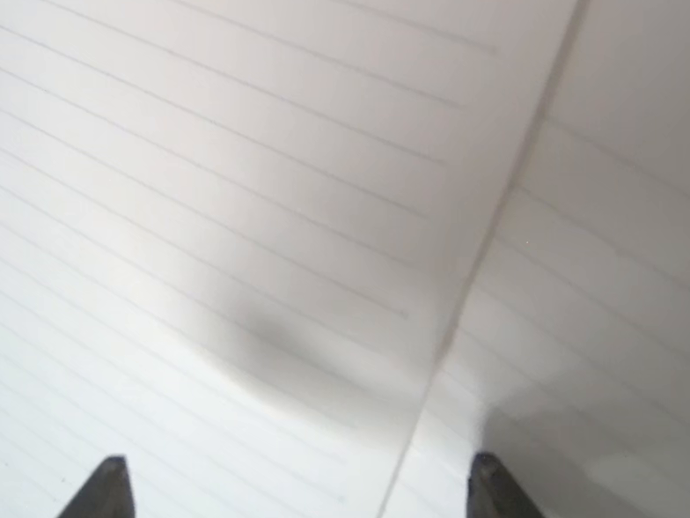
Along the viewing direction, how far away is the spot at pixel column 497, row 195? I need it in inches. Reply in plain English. From the lens, the spot at pixel column 497, row 195 is about 3.5 in away.
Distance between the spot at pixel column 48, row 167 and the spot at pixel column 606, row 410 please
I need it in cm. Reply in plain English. A straight line from the spot at pixel column 48, row 167 to the spot at pixel column 606, row 410 would be 10.7 cm long.
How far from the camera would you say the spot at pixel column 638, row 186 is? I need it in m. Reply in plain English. Seen from the camera, the spot at pixel column 638, row 186 lies at a depth of 0.085 m.
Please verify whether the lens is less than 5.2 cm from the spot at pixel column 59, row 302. No
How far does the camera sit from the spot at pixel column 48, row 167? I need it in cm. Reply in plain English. The z-distance from the camera to the spot at pixel column 48, row 167 is 11.3 cm.
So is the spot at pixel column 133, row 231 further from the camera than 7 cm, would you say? Yes
